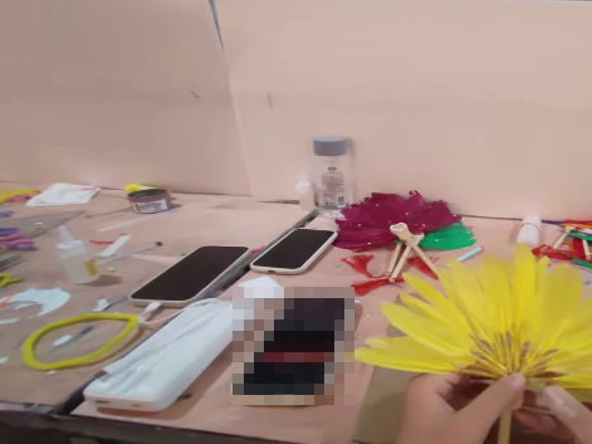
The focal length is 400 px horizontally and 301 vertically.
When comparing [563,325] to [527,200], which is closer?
[563,325]

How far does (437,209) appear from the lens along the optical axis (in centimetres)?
70.5

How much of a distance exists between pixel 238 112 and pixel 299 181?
0.662 feet

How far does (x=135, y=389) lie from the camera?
408mm

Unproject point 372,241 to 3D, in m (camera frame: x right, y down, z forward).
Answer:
(0.125, 0.045, 0.675)

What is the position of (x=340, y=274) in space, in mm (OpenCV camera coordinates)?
(64, 99, 593)

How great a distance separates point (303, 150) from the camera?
0.82m

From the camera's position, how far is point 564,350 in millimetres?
247

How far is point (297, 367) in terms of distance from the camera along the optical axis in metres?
0.40

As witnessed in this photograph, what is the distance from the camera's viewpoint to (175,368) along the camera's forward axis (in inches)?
16.72

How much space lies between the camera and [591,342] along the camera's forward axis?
0.778 ft

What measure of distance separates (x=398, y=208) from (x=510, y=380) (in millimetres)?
494

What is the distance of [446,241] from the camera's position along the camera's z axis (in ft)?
2.12

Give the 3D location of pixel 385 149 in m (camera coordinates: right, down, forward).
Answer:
(0.163, -0.182, 0.745)

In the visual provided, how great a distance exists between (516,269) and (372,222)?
0.45 m

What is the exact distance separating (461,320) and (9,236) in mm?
818

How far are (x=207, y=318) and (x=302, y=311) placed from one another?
9.5cm

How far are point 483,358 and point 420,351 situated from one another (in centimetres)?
4.7

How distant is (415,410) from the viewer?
0.27 metres
